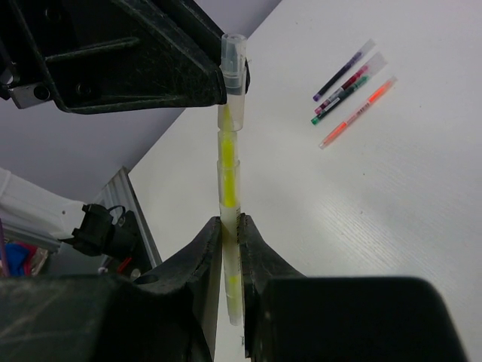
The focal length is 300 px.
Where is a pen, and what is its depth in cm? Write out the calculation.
Position in the image: (388, 83)
Edge pixels: (320, 147), (395, 77)
Size in the image = √((395 − 320)² + (147 − 77)²) = 103 px
True size ≈ 15.5 cm
Depth = focal length × true size ÷ size in the image = 300 × 15.5 ÷ 103 = 45.1 cm
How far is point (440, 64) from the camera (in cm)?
42.4
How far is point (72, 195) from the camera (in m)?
0.826
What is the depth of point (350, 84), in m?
0.500
